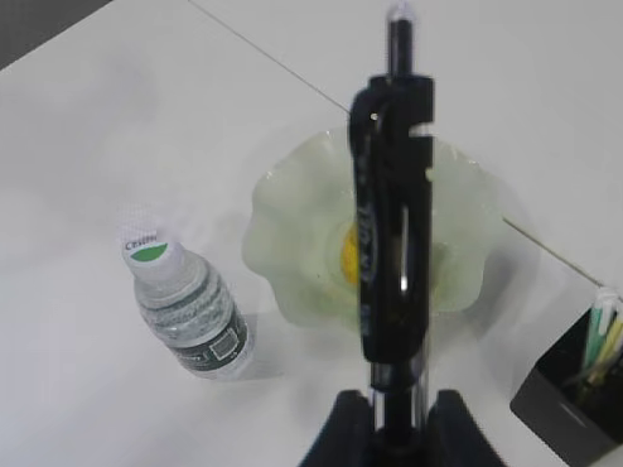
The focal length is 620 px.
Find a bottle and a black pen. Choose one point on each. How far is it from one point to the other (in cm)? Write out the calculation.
Bottle: at (188, 311), depth ≈ 42.1 cm
Black pen: at (392, 227), depth ≈ 9.7 cm
Offset in the image plane ≈ 14.6 cm
Depth offset = 42.1 - 9.7 = 32.4 cm
Straight-line distance = √(offset in the image plane² + depth offset²) = √(14.6² + 32.4²) = 35.5 cm
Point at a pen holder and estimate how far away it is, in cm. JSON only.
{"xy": [600, 404], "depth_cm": 43.1}
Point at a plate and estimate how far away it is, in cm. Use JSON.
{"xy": [467, 215], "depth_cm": 55.9}
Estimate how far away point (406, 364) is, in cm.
10.6
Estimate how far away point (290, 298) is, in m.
0.509
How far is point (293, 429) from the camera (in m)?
0.500
